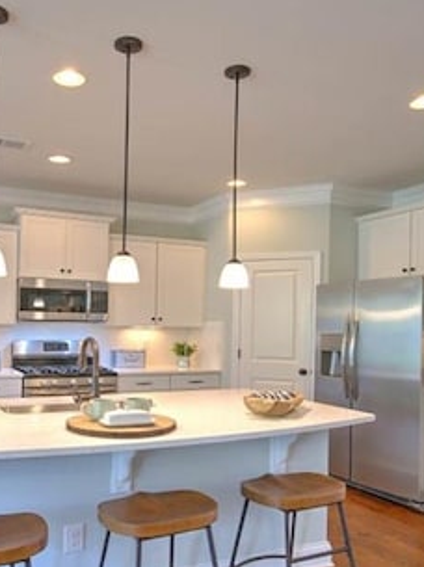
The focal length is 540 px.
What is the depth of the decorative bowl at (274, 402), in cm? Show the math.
Edges: (243, 402), (303, 402)
Real span: about 28.3 cm
Apparent span = 303 - 243 = 60 px
Distance from the camera = focal length * real span / apparent span = 540 * 28.3 / 60 = 254.7 cm
